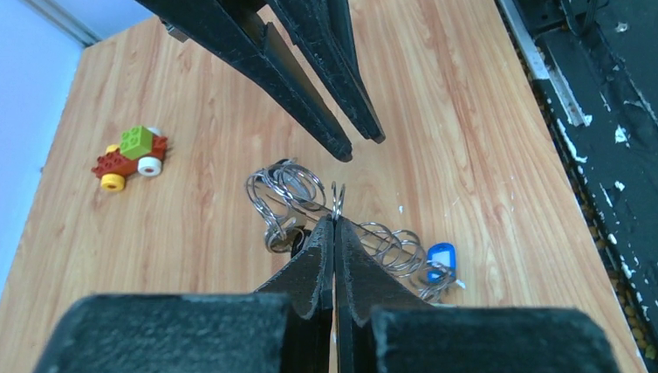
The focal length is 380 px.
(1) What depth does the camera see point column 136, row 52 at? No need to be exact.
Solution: 66 centimetres
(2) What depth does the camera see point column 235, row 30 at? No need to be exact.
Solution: 11 centimetres
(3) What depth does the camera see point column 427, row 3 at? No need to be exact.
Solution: 43 centimetres
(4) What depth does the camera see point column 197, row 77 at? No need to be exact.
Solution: 55 centimetres
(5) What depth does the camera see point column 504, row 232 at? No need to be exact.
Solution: 30 centimetres
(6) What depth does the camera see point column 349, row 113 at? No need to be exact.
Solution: 12 centimetres
